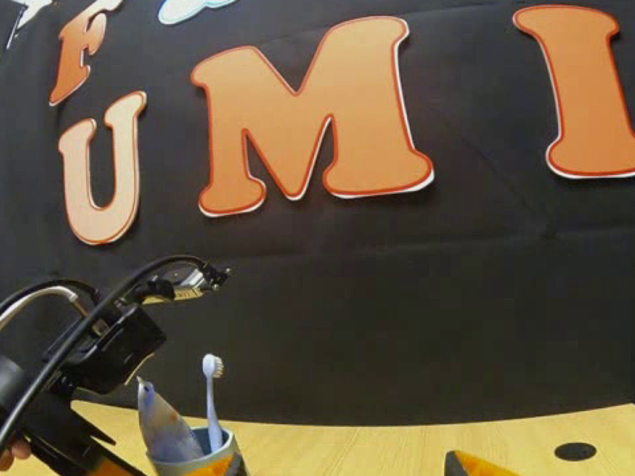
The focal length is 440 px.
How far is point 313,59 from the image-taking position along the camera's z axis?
0.60 meters

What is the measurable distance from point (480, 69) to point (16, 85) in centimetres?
110.5

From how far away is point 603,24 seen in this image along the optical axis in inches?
17.51

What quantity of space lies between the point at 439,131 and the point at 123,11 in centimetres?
77.6

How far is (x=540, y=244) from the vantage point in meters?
0.50

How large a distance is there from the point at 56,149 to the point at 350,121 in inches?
26.05

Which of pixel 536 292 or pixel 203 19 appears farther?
pixel 203 19

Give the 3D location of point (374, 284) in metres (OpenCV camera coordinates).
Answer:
(0.078, 0.072, 0.576)

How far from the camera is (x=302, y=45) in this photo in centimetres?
60.5

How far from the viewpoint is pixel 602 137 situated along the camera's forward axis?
18.06 inches

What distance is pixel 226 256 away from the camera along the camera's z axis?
649 millimetres

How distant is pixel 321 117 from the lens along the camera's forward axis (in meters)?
0.59

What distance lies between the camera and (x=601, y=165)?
0.46 m

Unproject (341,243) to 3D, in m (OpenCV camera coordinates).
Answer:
(0.033, 0.008, 0.588)

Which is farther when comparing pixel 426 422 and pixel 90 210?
pixel 90 210

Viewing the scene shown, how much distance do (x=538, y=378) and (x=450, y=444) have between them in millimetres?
165

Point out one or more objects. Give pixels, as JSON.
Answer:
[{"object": "cup", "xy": [202, 440]}]

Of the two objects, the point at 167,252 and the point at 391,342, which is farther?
the point at 167,252
